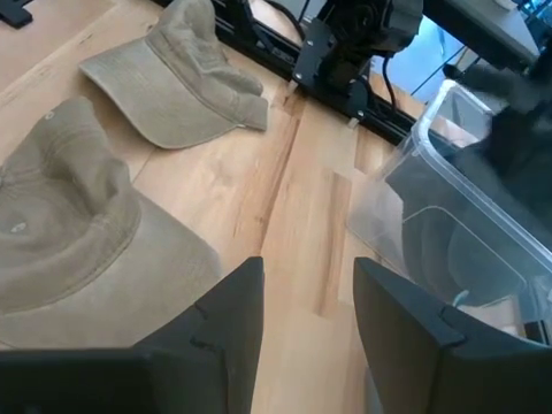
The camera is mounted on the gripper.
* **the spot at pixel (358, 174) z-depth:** 0.51 m
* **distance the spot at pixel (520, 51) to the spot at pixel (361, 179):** 0.51 m
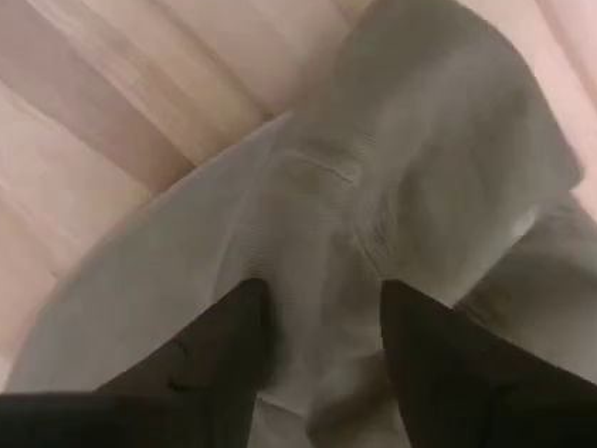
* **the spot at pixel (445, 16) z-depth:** 0.11 m
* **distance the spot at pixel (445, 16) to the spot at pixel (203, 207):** 0.08 m
